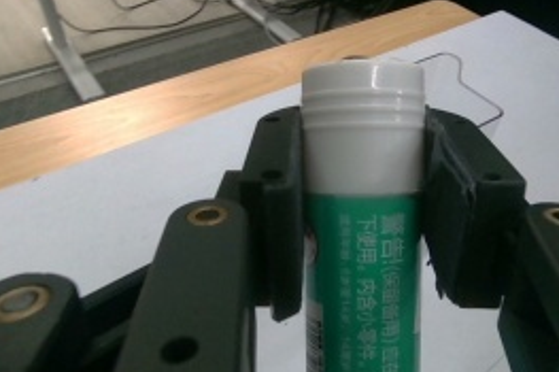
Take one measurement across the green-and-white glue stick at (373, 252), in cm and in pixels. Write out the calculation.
Actual size ≈ 2.3 cm
Edges: (313, 252), (417, 252)
Size in pixels = 417 - 313 = 104 px
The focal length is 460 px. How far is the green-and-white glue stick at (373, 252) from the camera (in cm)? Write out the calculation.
Distance from the camera = focal length · actual size / size in pixels = 460 · 2.3 / 104 = 10.2 cm
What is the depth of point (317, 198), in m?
0.100
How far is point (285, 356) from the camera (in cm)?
26.4
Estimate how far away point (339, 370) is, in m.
0.099
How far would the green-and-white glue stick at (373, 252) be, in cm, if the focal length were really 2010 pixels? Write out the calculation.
Distance from the camera = focal length · actual size / size in pixels = 2010 · 2.3 / 104 = 44.5 cm
